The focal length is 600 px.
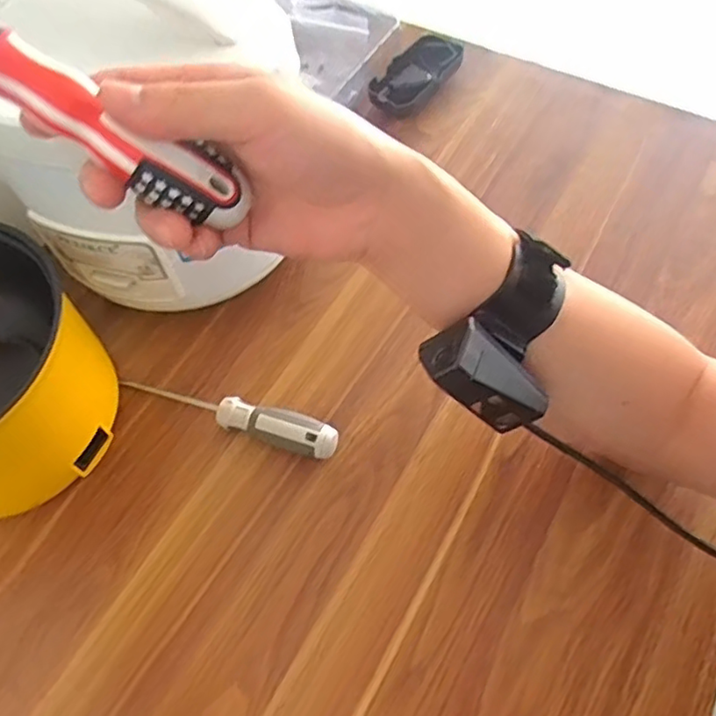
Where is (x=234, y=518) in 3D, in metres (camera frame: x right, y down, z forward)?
(-0.084, 0.109, 0.409)

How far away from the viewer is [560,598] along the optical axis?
0.383m

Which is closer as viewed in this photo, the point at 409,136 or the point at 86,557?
the point at 86,557

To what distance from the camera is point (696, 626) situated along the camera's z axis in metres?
0.369

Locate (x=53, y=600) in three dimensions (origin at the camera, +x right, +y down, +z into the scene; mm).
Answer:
(-195, 155, 384)

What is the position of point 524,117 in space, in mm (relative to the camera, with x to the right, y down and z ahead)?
(165, -239, 595)

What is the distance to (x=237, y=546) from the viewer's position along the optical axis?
39.9 cm

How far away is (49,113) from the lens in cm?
23.5

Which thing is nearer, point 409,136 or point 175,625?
point 175,625

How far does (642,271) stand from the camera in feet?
1.629

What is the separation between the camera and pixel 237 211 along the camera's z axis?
0.890 feet

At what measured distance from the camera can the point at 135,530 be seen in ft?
1.343

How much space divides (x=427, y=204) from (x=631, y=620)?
11.44 inches

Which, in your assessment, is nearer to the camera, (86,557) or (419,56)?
(86,557)

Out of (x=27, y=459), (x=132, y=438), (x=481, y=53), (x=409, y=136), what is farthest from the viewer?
(x=481, y=53)

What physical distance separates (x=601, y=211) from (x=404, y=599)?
37.4 cm

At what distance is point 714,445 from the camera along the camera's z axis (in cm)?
32.6

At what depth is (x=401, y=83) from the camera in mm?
599

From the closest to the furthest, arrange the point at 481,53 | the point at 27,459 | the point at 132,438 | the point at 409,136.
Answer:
the point at 27,459, the point at 132,438, the point at 409,136, the point at 481,53

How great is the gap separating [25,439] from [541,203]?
0.461 metres

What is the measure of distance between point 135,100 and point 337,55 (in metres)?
0.476

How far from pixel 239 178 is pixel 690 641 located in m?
0.374

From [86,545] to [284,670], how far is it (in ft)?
0.518
